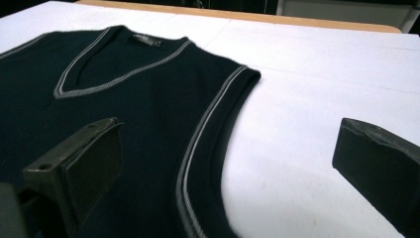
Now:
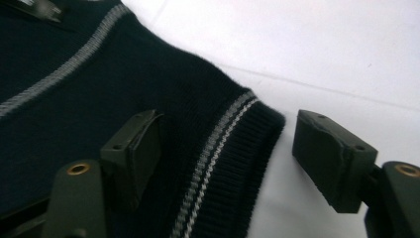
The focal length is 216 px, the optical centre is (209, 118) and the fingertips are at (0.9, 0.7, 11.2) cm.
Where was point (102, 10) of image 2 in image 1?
[181, 42]
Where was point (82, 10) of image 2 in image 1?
[171, 42]
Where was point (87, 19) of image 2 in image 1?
[173, 46]
